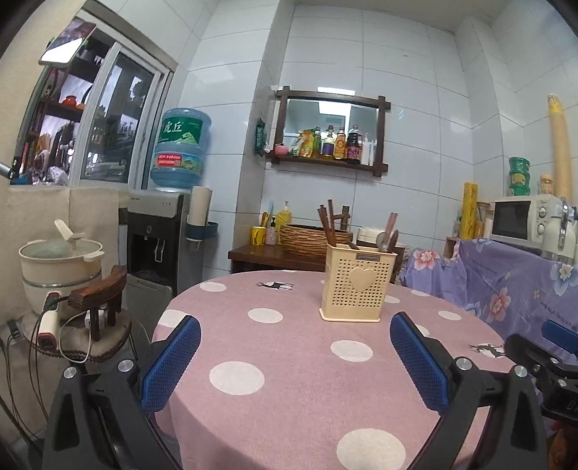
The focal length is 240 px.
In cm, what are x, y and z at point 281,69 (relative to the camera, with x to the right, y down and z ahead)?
(-6.5, -122.0, 142.1)

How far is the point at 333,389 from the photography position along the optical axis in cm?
24.8

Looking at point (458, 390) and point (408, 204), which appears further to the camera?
point (408, 204)

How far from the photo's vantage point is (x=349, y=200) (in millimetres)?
1443

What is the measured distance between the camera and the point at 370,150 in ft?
4.378

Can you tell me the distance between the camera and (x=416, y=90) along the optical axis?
4.223 feet

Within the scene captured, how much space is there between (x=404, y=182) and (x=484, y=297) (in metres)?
0.881

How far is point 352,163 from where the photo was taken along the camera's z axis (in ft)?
4.373

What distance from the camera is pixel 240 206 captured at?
1182mm

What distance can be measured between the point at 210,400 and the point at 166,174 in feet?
3.231

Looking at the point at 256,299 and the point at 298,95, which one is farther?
the point at 298,95

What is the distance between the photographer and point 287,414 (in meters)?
0.199

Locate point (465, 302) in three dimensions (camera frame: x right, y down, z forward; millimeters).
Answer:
(892, 329, 905)

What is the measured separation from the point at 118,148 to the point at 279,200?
1.038m

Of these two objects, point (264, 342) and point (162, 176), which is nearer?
point (264, 342)

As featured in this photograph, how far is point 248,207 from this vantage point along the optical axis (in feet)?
4.275

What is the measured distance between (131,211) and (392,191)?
148.6 centimetres
